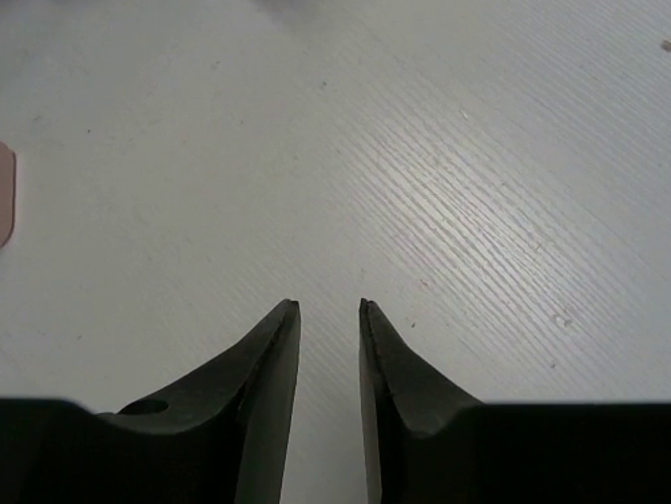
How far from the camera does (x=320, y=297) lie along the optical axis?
287 mm

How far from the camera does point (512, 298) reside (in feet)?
0.88

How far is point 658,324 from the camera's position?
25.3cm

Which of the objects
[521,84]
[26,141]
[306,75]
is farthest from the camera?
[26,141]

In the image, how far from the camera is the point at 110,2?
34.4 cm

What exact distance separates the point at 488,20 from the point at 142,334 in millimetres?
267

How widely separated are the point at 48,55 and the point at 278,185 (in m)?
0.19

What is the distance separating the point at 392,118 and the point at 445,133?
31 millimetres

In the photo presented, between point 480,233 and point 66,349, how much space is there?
0.25 metres

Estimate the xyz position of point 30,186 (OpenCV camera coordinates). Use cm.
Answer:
(-19.3, -4.1, 33.4)

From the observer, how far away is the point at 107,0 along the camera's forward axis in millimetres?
344

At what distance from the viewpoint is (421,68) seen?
296 mm

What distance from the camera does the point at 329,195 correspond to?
0.968 feet

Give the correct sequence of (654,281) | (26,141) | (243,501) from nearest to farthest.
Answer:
(243,501) < (654,281) < (26,141)

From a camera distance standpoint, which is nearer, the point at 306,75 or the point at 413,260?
the point at 413,260

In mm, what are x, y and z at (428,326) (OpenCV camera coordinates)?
(49, 39, 274)

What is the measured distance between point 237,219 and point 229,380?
221 mm

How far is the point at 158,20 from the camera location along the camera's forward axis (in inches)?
13.16

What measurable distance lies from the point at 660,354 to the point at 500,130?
14.0 cm

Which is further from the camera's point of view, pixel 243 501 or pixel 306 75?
pixel 306 75

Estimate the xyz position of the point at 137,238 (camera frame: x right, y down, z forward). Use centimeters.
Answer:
(-11.8, -0.8, 31.4)

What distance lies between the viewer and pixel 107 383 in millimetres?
304

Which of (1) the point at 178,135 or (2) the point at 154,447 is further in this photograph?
(1) the point at 178,135
